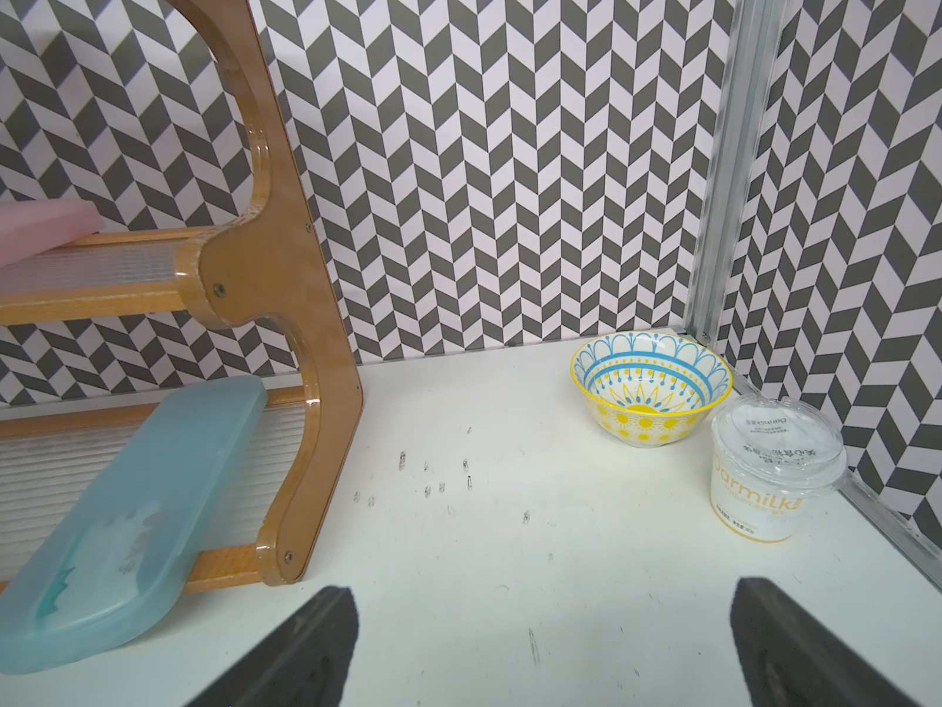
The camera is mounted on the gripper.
Looking at this frame, should the TCP go left to align with the cup?
Answer:
no
Ignoring left-right and up-down, how far ahead of the fingers along the tool axis is the bowl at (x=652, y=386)? Roughly is fine. Use a full sentence.
Answer:
Along the gripper's pointing direction, the bowl lies ahead of the fingertips by 26 centimetres.
What's the left-right separation from the fingertips to the bowl? Roughly is fine. Use a full sentence.
Answer:
Seen from the wrist camera, the bowl is offset from the fingertips by 12 centimetres to the right.
After going 9 centimetres forward, am I still short of the cup?
Answer:
yes
